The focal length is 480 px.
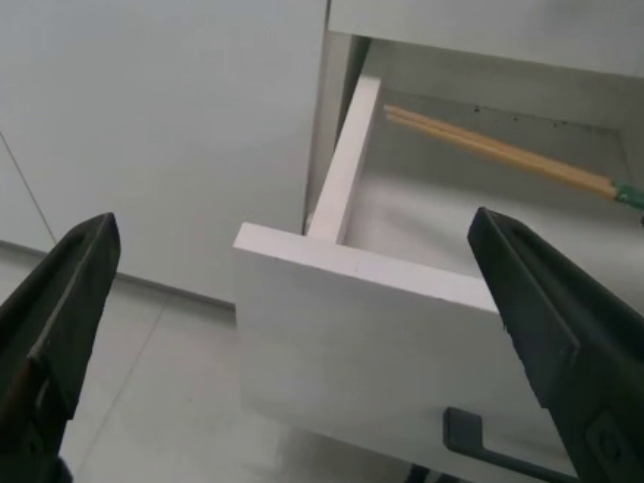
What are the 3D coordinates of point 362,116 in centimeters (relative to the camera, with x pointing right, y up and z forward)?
(2.8, 9.3, 36.6)

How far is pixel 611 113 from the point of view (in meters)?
0.607

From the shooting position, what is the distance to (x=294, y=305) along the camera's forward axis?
250mm

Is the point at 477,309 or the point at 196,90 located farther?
the point at 196,90

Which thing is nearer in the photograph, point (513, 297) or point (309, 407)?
point (513, 297)

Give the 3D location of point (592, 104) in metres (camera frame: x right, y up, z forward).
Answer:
(0.309, 0.159, 0.603)

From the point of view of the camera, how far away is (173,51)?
397mm

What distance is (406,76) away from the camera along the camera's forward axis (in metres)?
0.618

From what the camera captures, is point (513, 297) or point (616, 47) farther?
point (616, 47)

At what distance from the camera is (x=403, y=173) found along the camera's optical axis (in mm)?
533

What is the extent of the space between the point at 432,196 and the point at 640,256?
20.0cm

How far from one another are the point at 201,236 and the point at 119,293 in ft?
0.829

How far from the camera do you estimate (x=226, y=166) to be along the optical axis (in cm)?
47.8

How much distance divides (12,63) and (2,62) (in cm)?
1.2

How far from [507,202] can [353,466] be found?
37.0cm

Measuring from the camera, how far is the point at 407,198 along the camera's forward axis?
1.671ft

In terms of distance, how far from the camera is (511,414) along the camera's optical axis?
0.282 m

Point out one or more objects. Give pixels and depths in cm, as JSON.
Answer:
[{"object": "pulled-out white drawer", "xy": [376, 296], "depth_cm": 23.0}]
